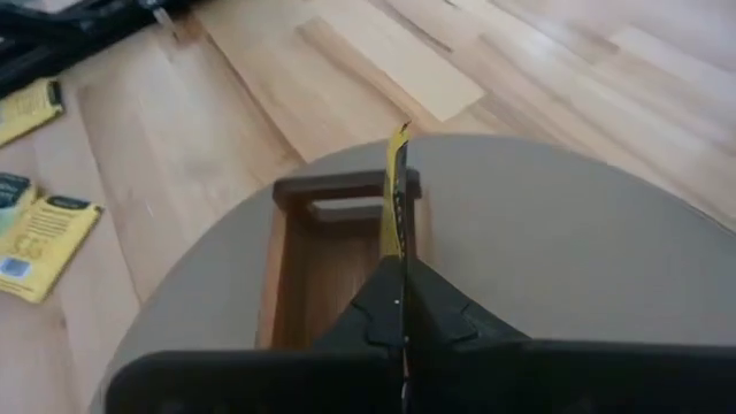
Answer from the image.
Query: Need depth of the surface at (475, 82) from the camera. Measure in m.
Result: 0.273 m
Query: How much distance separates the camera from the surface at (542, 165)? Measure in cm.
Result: 22.9 cm
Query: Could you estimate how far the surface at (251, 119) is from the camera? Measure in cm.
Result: 29.5 cm
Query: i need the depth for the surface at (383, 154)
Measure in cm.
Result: 25.3 cm
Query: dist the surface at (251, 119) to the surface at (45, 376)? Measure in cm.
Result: 21.2 cm
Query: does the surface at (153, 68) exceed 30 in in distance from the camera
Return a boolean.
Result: False
